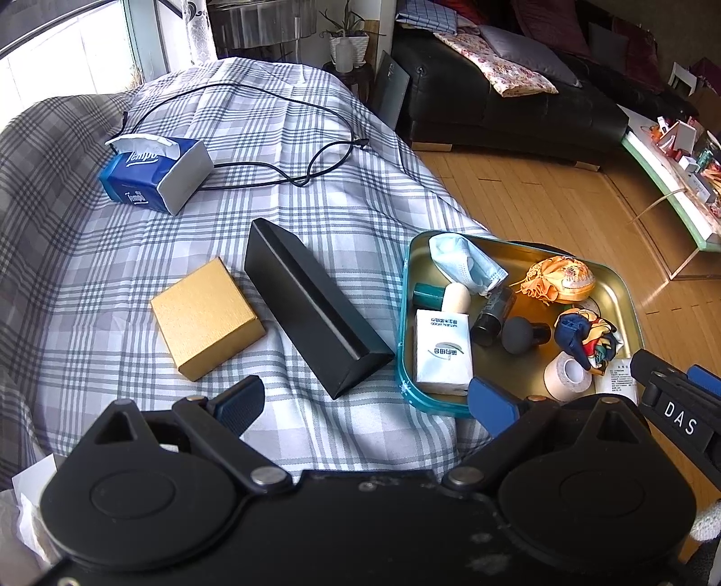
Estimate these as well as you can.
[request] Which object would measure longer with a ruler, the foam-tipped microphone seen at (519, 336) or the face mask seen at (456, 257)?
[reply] the face mask
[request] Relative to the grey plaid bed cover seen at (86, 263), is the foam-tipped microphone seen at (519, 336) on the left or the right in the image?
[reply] right
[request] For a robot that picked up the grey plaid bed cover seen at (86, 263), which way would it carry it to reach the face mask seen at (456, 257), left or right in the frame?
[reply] right
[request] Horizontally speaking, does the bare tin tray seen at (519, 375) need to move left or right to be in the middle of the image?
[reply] left
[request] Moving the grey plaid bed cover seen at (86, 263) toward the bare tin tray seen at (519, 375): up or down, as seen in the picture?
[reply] down
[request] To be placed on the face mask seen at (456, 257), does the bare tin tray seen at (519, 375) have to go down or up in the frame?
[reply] up
